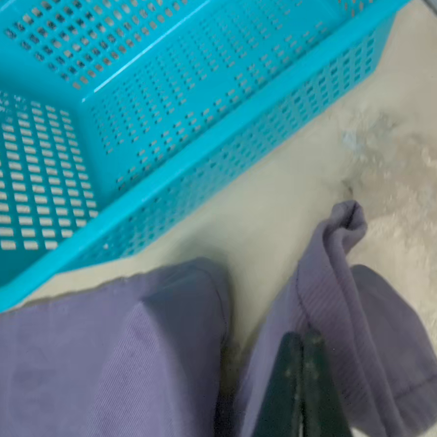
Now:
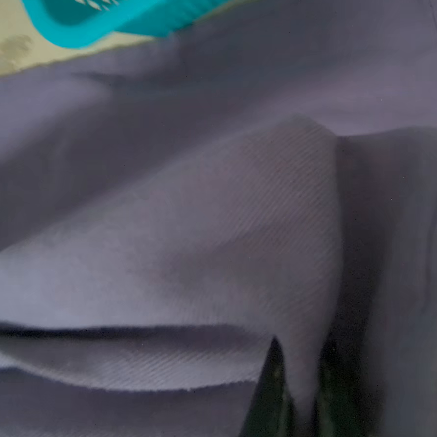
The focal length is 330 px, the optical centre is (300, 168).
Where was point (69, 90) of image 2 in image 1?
[40, 322]
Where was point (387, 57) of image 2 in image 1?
[368, 244]
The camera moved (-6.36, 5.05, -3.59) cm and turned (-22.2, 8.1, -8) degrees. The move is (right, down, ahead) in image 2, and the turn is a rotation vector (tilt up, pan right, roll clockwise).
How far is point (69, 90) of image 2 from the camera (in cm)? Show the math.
Match in image 1: (40, 322)
Lens distortion: small, but non-square pixels can throw off triangulation
Estimated depth ≈ 32.6 cm
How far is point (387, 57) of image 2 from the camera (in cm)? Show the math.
Match in image 1: (368, 244)
Lens distortion: small, but non-square pixels can throw off triangulation
Estimated depth ≈ 29.3 cm
